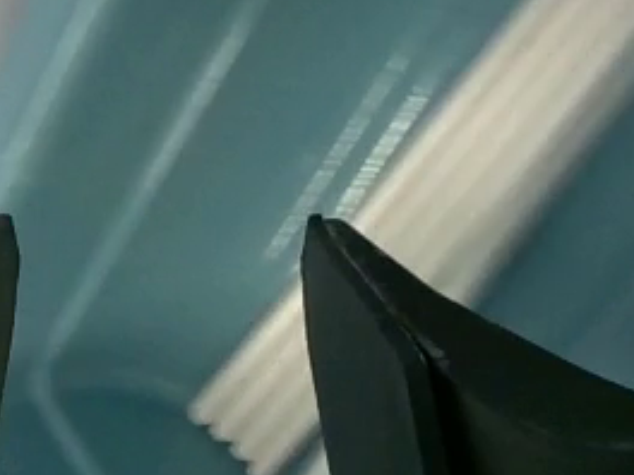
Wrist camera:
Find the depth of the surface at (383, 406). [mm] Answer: 101
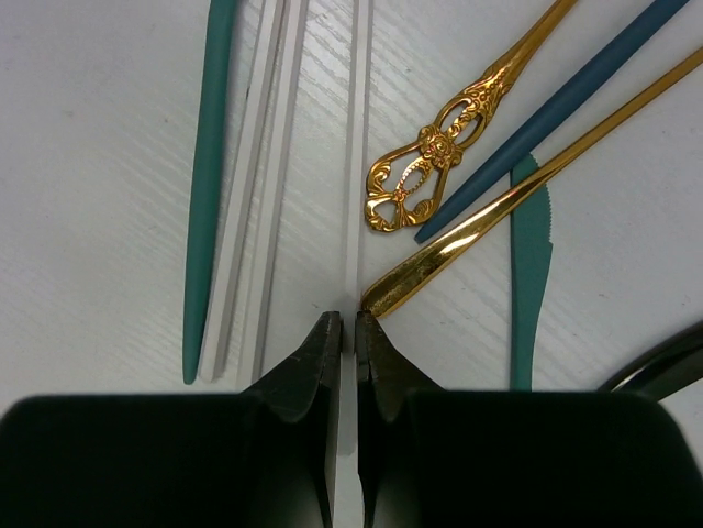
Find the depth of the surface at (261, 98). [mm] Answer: 139
